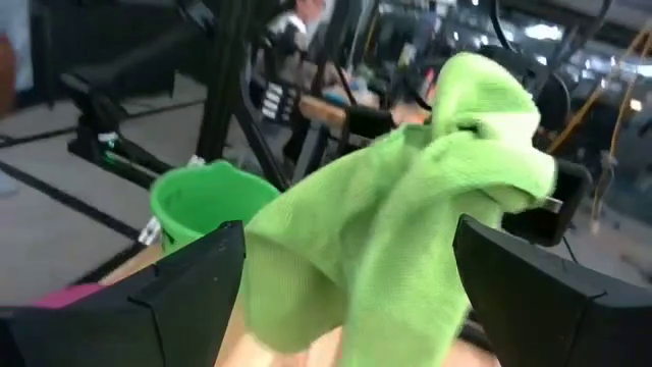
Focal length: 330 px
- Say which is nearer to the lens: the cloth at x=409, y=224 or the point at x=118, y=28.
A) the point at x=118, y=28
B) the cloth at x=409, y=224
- B
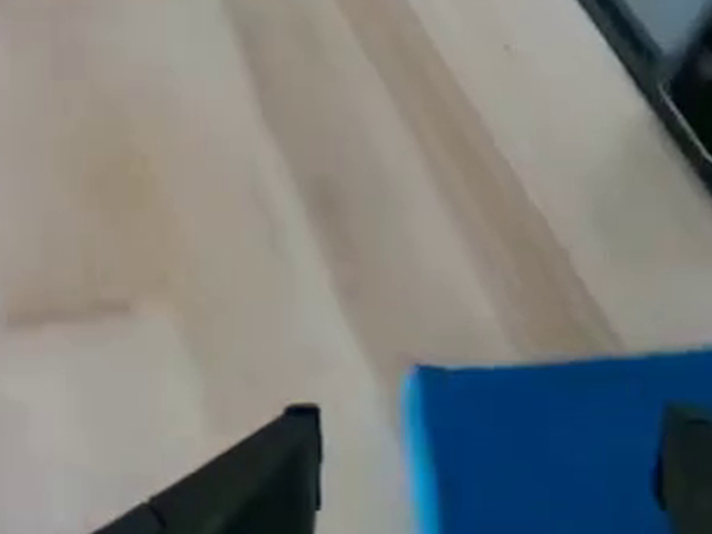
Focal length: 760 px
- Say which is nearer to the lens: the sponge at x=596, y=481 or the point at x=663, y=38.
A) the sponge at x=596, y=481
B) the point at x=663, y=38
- A
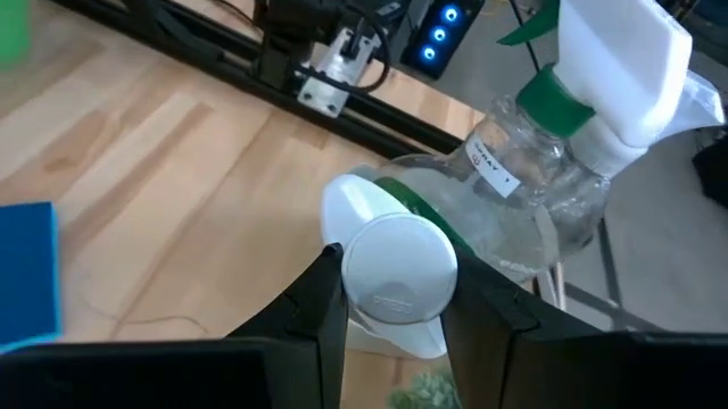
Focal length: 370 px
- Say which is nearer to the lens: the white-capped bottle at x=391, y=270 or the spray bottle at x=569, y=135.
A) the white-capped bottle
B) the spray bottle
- A
